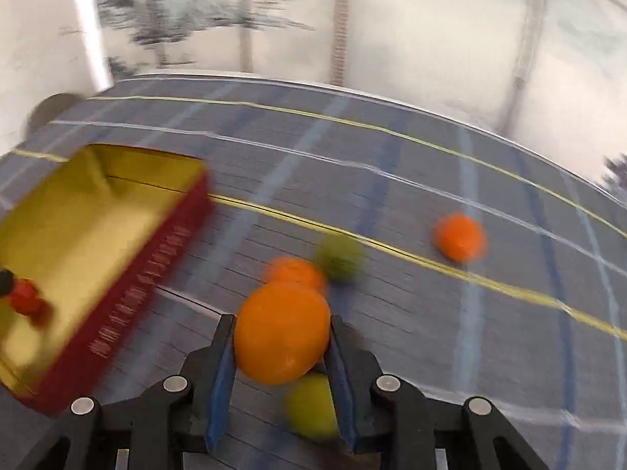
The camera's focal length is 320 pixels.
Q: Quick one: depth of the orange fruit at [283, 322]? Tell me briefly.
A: 10.2cm from the camera.
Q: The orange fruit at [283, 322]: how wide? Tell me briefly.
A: 3.2cm
